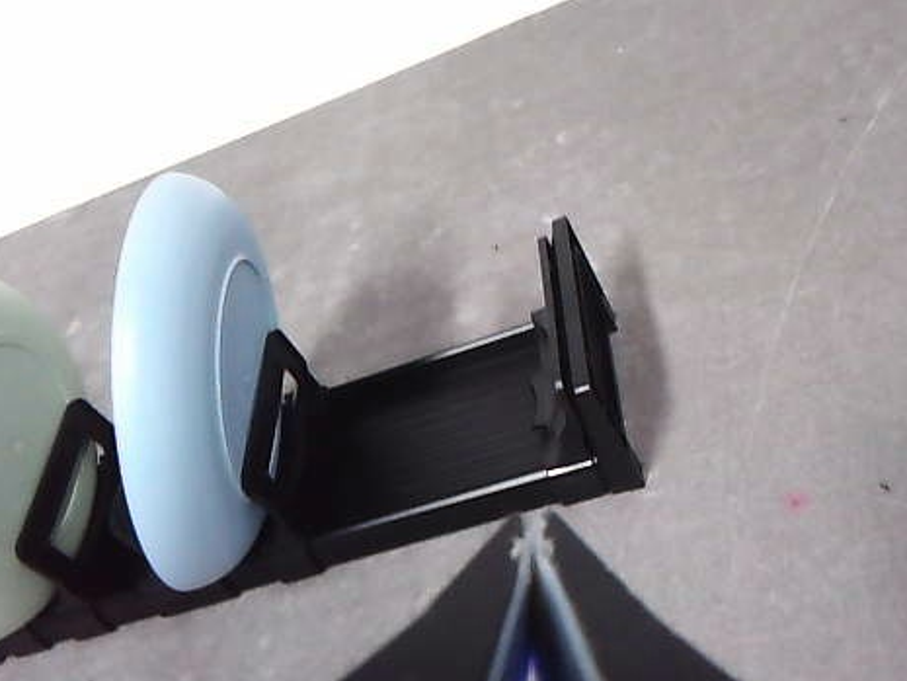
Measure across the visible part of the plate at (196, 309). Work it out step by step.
Real size ~ 17.9 cm
Opposite edges: (180, 588), (202, 180)
Size in the image = sqrt((202 - 180)**2 + (588 - 180)**2) = 409 px
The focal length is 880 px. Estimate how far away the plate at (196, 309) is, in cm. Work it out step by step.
Distance = focal length * real size / size in the image = 880 * 17.9 / 409 = 38.5 cm
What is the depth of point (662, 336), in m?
0.47
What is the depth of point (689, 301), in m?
0.48
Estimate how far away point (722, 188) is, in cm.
53.1
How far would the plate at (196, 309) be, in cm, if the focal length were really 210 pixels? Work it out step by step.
Distance = focal length * real size / size in the image = 210 * 17.9 / 409 = 9.2 cm
